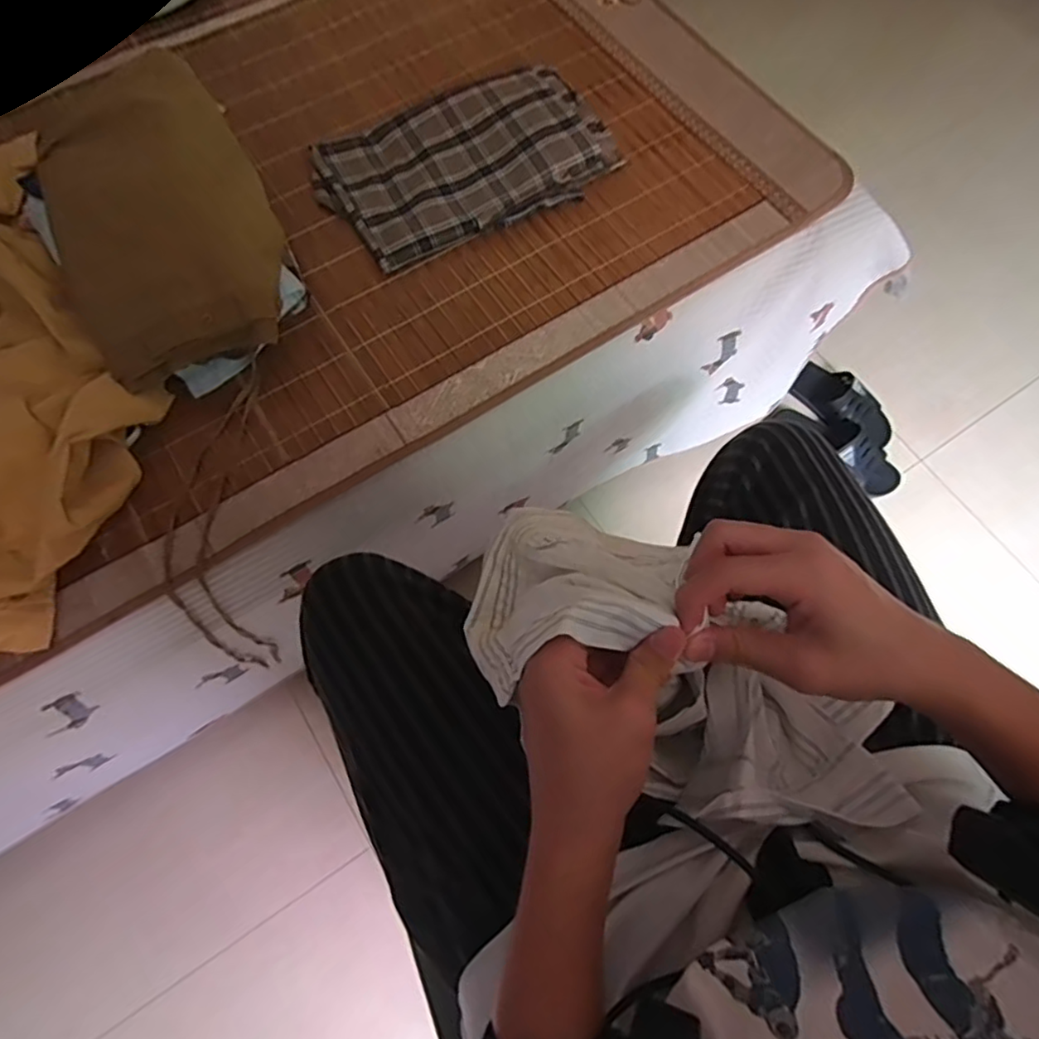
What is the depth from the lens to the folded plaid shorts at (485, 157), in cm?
74.2
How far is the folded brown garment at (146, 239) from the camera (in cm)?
62.0
